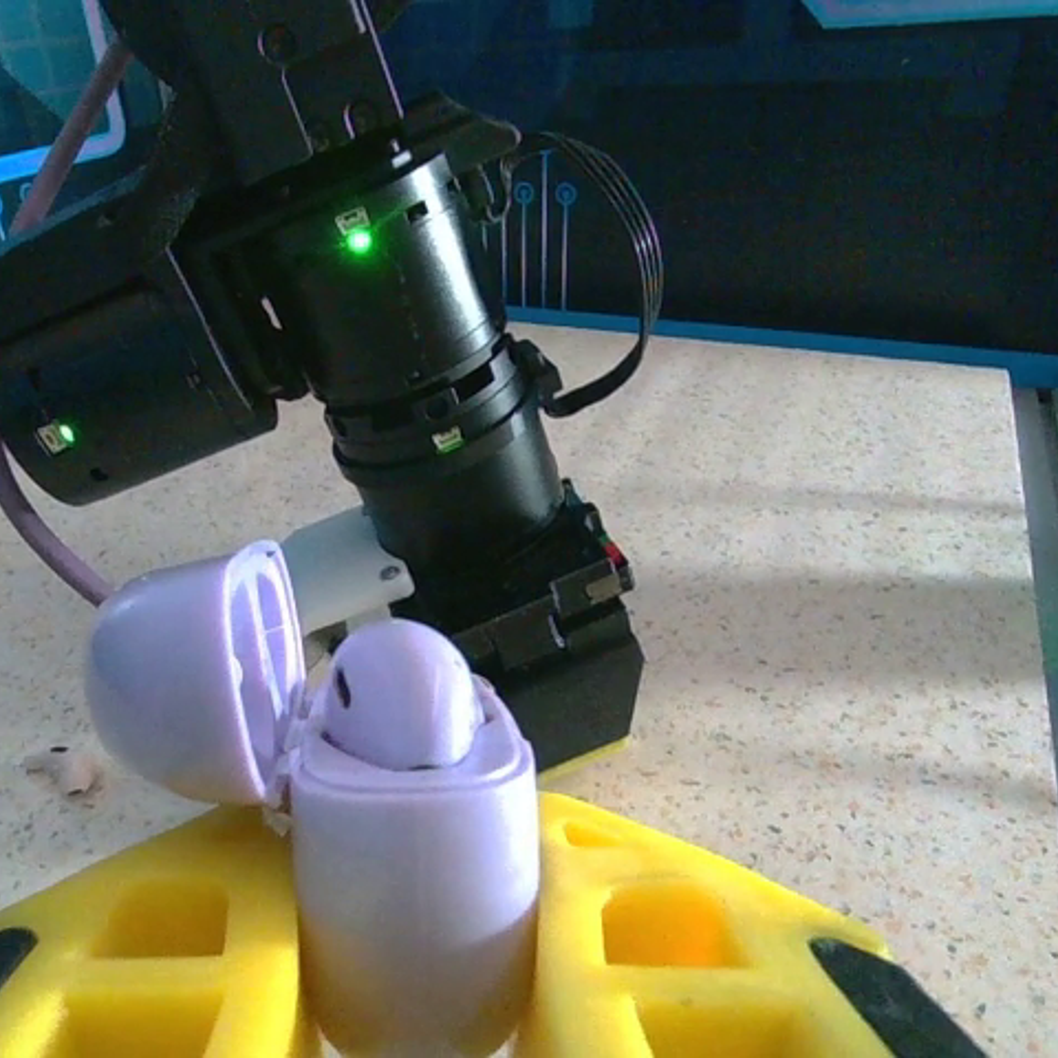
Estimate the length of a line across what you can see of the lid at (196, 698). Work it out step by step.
Actual size: about 1.8 cm
Endpoints: (196, 563), (196, 799)
Apparent size = 799 - 563 = 236 px
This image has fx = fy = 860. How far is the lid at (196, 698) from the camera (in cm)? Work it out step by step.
Distance = focal length * actual size / apparent size = 860 * 1.8 / 236 = 6.6 cm
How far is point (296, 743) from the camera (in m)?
0.070
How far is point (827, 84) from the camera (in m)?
0.575
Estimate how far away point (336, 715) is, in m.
0.068
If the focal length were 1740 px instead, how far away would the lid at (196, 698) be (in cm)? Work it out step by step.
Distance = focal length * actual size / apparent size = 1740 * 1.8 / 236 = 13.3 cm
